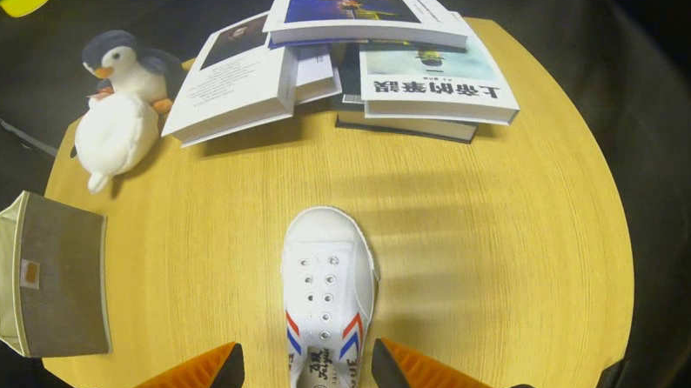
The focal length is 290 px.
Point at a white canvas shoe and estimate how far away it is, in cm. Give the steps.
Position in the image: (326, 311)
Edges: (286, 323), (372, 318)
Size in pixels = √((372 − 286)² + (323 − 318)²) = 86 px
True size ≈ 7.5 cm
Distance = focal length × true size ÷ size in pixels = 290 × 7.5 ÷ 86 = 25.3 cm
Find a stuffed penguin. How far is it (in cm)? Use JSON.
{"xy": [136, 76], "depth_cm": 33.6}
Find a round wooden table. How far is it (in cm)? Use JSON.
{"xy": [490, 257], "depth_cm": 24.6}
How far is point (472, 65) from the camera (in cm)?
22.1
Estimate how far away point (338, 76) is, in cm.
27.8
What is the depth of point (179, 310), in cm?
33.4
